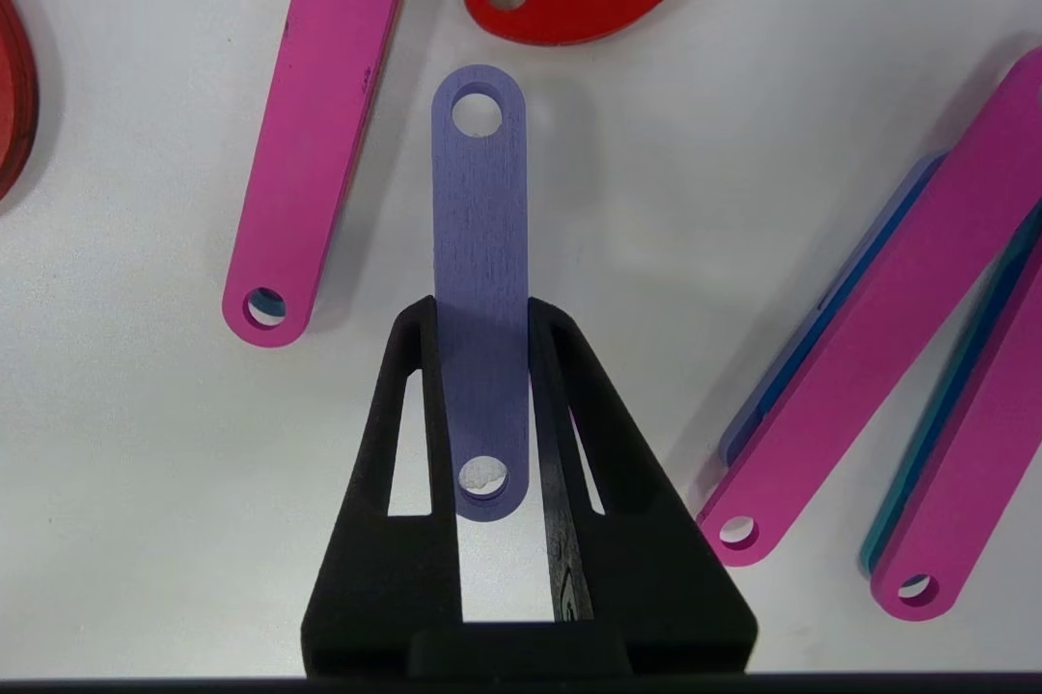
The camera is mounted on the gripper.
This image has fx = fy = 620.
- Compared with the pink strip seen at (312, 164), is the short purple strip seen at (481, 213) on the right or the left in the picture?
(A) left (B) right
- (B) right
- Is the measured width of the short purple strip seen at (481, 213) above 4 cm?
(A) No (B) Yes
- (A) No
